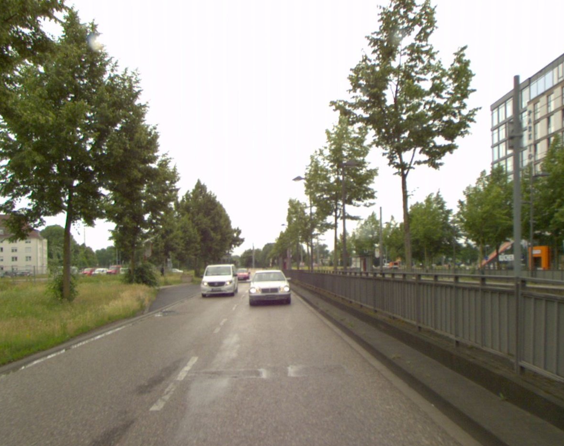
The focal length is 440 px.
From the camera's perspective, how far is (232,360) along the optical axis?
7626 millimetres

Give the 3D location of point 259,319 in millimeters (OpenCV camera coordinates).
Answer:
(-754, 3142, 13817)

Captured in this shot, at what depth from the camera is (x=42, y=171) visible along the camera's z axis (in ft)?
55.5

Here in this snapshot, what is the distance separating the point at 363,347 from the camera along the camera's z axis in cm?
798

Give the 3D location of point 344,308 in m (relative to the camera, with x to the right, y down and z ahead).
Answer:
(1.81, 2.56, 12.88)

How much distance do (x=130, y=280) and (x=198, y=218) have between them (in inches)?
1070

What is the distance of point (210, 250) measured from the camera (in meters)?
62.9

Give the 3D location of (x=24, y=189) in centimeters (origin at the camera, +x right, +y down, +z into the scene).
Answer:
(-1179, -148, 1950)

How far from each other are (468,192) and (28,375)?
28.5m

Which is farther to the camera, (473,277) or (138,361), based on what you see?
(473,277)

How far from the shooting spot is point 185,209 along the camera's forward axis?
56143mm

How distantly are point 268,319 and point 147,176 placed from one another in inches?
366

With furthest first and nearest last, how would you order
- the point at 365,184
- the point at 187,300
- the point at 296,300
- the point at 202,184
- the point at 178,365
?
the point at 202,184 → the point at 187,300 → the point at 296,300 → the point at 365,184 → the point at 178,365

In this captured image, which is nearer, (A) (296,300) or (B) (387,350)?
(B) (387,350)

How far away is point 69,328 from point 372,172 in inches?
575

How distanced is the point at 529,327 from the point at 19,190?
65.7 feet

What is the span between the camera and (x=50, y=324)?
12.6 m

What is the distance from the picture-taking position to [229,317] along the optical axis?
14.7m

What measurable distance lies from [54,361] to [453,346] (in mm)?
8227

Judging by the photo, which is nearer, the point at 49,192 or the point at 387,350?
the point at 387,350

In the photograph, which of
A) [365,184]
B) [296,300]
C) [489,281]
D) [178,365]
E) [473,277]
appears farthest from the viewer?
[473,277]

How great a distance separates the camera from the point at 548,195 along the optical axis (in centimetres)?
3881

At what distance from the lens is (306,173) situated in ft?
63.2
